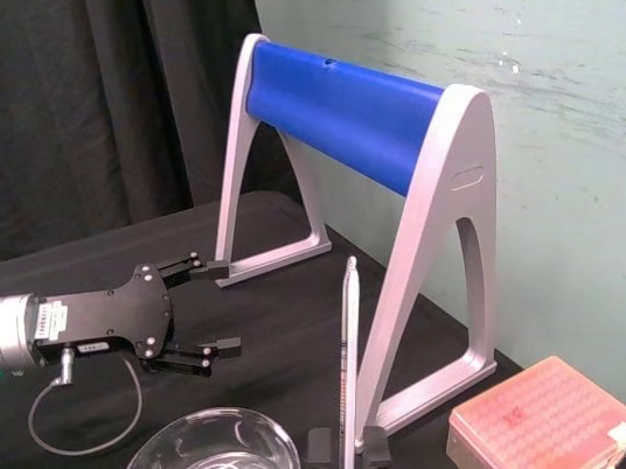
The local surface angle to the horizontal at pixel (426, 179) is 76 degrees.
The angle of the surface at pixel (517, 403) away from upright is 89 degrees.
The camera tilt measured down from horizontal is 30 degrees.
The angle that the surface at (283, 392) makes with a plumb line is 90 degrees.
